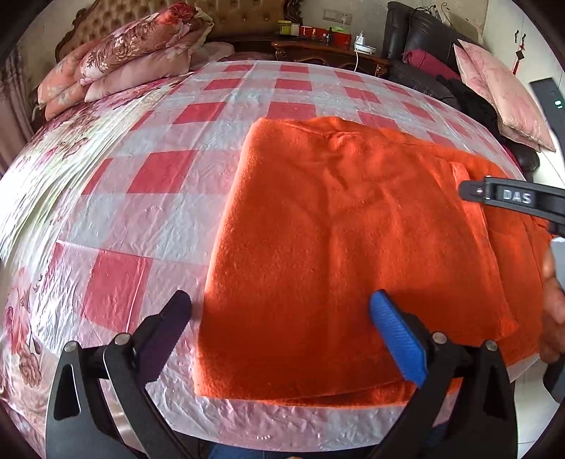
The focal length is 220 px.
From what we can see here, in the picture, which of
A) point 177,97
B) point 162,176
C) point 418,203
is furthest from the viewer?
point 177,97

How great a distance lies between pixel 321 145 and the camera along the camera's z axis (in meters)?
0.164

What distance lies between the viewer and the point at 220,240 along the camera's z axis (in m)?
0.119

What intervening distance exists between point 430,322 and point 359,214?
8.4 centimetres

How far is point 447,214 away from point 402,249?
0.067m

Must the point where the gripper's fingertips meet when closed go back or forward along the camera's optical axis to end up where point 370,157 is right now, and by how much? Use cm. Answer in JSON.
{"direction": "forward", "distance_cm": 3.1}

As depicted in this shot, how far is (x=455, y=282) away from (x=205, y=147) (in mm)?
234

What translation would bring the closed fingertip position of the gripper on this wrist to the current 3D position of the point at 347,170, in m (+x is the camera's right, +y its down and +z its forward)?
(0.049, -0.083, 0.025)

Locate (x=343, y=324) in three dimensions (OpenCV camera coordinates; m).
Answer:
(0.031, 0.046, 0.101)

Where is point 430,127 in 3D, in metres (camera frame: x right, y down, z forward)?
(0.236, -0.167, 0.258)

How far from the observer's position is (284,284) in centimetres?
11.0

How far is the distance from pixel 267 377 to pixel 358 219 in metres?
0.106

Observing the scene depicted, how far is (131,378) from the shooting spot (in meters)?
0.044

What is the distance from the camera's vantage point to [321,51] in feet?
2.353

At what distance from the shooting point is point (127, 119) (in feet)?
1.545

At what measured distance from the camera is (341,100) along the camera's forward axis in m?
0.264

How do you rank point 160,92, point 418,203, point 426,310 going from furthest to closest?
1. point 160,92
2. point 418,203
3. point 426,310

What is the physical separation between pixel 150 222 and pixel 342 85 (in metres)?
0.359

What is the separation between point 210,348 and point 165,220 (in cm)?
9.7

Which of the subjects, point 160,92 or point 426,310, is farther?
point 160,92

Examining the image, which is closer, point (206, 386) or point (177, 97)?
point (206, 386)

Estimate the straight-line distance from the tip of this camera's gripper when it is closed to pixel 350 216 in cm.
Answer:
6.3

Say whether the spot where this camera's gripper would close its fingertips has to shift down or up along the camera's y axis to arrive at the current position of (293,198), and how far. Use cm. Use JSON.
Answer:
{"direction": "up", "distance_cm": 5.6}

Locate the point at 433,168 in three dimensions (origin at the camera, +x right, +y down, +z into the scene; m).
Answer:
(0.142, -0.061, 0.164)

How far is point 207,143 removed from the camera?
19.0 centimetres

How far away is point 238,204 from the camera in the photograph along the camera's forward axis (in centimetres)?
13.0

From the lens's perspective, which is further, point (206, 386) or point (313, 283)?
point (313, 283)
